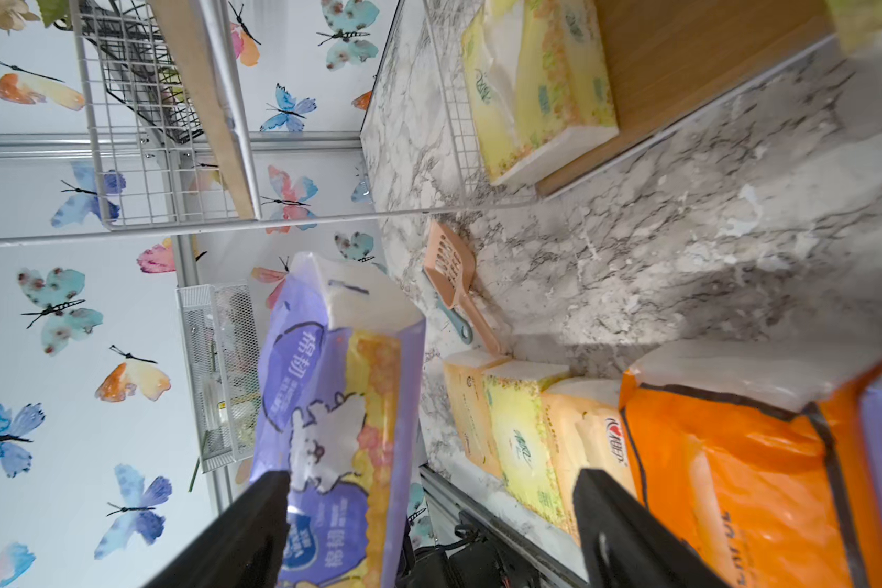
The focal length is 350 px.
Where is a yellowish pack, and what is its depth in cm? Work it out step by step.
Pixel: (533, 59)
Opposite edges: (468, 91), (605, 65)
Size in the image = sqrt((605 - 468)**2 + (91 - 65)**2) = 139 px
Physical size ~ 9.6 cm
Distance = focal length * physical size / size in the image = 350 * 9.6 / 139 = 24.2 cm
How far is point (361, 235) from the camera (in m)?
0.841
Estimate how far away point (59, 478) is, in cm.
59.5
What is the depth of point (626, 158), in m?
0.242
